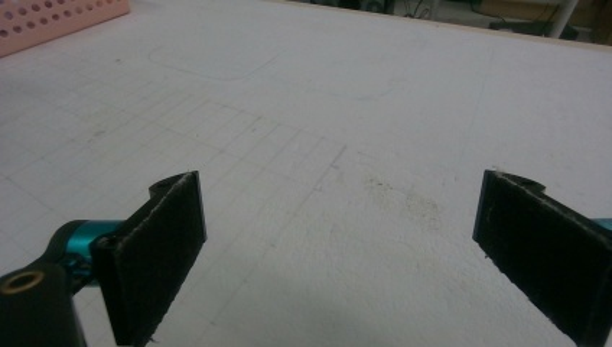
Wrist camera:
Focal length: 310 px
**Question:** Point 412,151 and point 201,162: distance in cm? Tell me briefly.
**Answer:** About 15.0 centimetres.

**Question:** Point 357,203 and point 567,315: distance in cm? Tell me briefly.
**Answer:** About 12.7 centimetres.

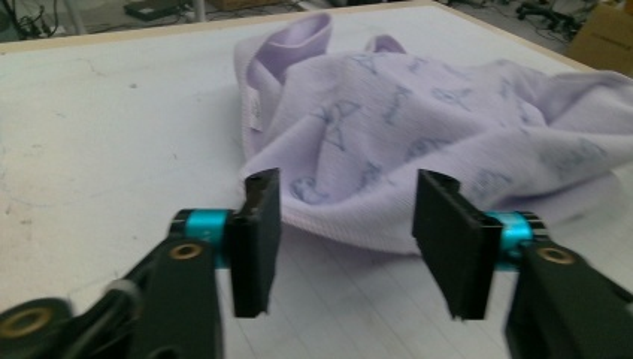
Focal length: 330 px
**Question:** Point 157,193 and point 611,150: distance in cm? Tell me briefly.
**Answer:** About 28.1 centimetres.

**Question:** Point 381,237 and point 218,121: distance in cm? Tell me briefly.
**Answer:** About 15.9 centimetres.

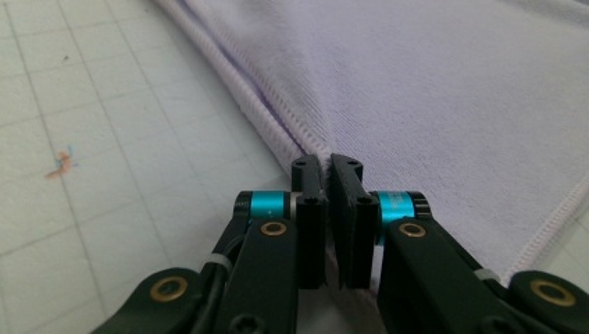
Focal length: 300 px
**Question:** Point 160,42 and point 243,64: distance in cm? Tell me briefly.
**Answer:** About 5.1 centimetres.

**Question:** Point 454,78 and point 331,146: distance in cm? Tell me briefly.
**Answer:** About 11.6 centimetres.

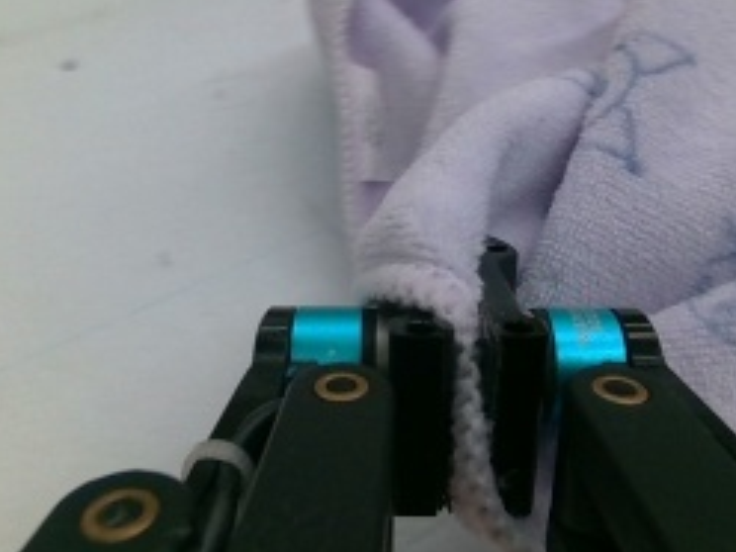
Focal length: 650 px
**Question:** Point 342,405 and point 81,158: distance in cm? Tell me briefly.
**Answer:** About 16.1 centimetres.

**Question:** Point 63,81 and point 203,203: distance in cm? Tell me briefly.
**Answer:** About 8.2 centimetres.

